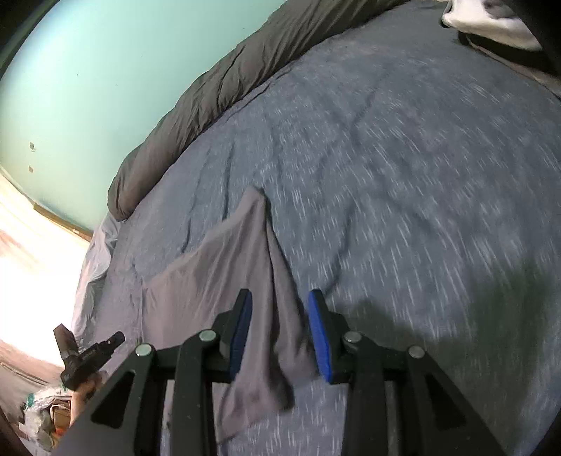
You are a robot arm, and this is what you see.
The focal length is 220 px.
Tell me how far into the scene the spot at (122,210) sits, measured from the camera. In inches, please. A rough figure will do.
39 inches
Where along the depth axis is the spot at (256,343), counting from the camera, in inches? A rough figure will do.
7 inches
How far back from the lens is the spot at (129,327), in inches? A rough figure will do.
16 inches
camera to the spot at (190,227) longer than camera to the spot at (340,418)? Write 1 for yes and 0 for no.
1
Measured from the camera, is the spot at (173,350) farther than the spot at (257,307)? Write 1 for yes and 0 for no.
0
